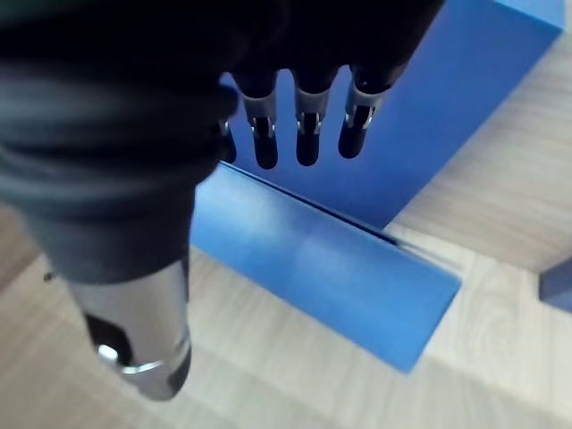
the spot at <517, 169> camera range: 20.5cm.
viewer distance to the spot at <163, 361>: 6.3cm.
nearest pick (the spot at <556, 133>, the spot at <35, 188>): The spot at <35, 188>.
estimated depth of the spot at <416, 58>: 13.5cm.
